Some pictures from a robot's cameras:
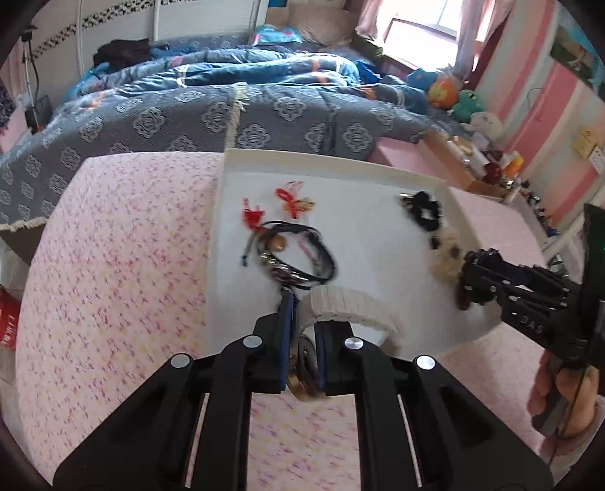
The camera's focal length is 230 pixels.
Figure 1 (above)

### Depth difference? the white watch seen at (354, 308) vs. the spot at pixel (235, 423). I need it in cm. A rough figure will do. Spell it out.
six centimetres

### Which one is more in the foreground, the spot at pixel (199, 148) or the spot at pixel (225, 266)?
the spot at pixel (225, 266)

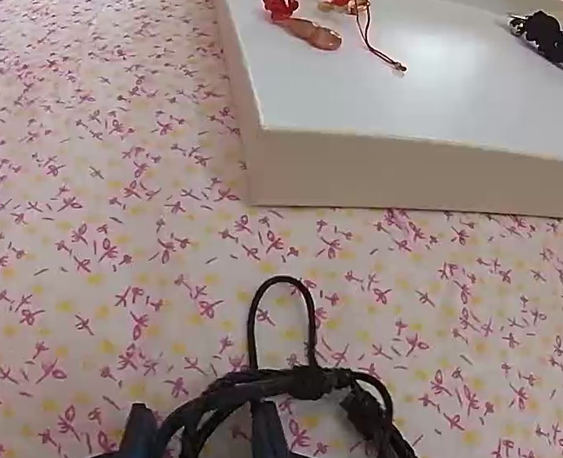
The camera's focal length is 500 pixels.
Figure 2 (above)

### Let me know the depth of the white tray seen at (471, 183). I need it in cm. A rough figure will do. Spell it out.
eighteen centimetres

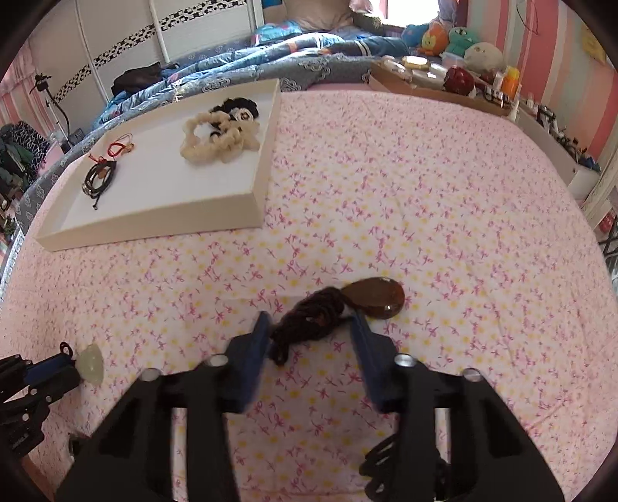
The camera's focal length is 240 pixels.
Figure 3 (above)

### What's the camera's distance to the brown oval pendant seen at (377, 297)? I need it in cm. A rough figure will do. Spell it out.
thirteen centimetres

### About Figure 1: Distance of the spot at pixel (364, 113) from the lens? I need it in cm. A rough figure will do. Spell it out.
fifty-six centimetres

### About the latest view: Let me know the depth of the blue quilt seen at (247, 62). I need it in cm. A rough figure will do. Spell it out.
eighty-seven centimetres

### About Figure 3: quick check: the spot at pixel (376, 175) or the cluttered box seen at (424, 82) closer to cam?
the spot at pixel (376, 175)

